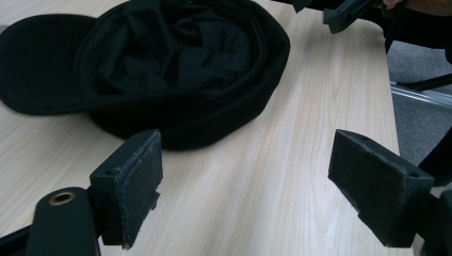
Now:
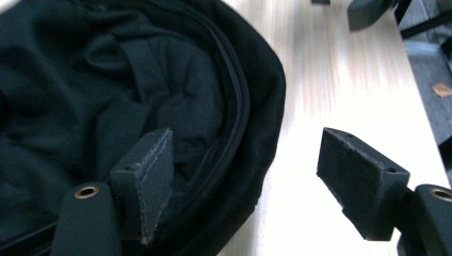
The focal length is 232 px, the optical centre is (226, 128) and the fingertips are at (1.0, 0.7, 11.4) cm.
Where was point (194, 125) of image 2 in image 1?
[232, 65]
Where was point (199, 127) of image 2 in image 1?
[235, 66]
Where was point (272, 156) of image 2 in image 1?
[276, 83]
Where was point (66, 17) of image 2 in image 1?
[172, 3]
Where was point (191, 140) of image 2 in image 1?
[229, 72]
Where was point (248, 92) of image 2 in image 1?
[267, 51]
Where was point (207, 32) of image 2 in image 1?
[248, 21]
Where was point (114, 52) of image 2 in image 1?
[191, 27]
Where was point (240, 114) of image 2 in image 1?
[260, 59]
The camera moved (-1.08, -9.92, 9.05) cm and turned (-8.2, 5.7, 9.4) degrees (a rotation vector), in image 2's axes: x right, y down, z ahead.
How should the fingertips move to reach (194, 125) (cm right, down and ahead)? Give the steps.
Match in image 1: (232, 65)
Lens distortion: small
With the camera's turn undone = (232, 65) rotated by (8.2, -5.7, -9.4) degrees = (195, 29)
Disparity in y = 29 - 125 = -96 px
Pixels from centre = 29 - 128 = -99 px
Depth = (focal length · move down - pixels from centre · move ahead) / disparity = (232 · (-9.92) - (-99) · 9.05) / (-96) = (-2301.44 - (-895.95)) / (-96) = -1405.49 / (-96) = 14.6 cm
Right of the camera = (x - centre x) · depth / focal length = (194 - 226) · 14.6 / 232 = -2.0 cm
Down from the camera = (y - centre y) · depth / focal length = (125 - 128) · 14.6 / 232 = -0.2 cm
Offset = (right, down, depth) - fingertips = (-2.0, -0.2, 14.6) - (1.0, 0.7, 11.4) = (-3.0, -0.9, 3.2) cm
Between the fingers? no
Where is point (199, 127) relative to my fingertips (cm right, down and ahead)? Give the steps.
Match in image 1: (235, 66)
Lens distortion: small
With the camera's turn undone = (235, 66) rotated by (8.2, -5.7, -9.4) degrees = (198, 30)
Disparity in y = 30 - 127 = -97 px
Pixels from centre = 30 - 128 = -98 px
Depth = (focal length · move down - pixels from centre · move ahead) / disparity = (232 · (-9.92) - (-98) · 9.05) / (-97) = (-2301.44 - (-886.9)) / (-97) = -1414.54 / (-97) = 14.6 cm
Right of the camera = (x - centre x) · depth / focal length = (199 - 226) · 14.6 / 232 = -1.7 cm
Down from the camera = (y - centre y) · depth / focal length = (127 - 128) · 14.6 / 232 = -0.1 cm
Offset = (right, down, depth) - fingertips = (-1.7, -0.1, 14.6) - (1.0, 0.7, 11.4) = (-2.7, -0.8, 3.2) cm
Between the fingers? no
